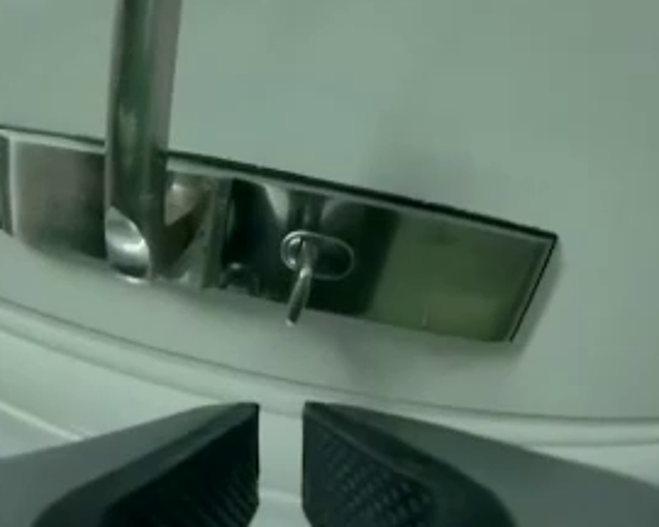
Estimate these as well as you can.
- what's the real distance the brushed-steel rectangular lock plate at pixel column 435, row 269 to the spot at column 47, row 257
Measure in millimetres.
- Roughly 234 millimetres.
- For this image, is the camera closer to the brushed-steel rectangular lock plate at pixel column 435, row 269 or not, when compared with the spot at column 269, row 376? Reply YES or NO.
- YES
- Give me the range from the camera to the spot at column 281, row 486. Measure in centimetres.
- 24.3 centimetres from the camera.
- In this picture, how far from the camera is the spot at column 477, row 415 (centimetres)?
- I'd estimate 25.2 centimetres.
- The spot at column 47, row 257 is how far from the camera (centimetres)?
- It's 19.4 centimetres away.
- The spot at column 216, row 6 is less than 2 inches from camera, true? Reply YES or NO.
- NO
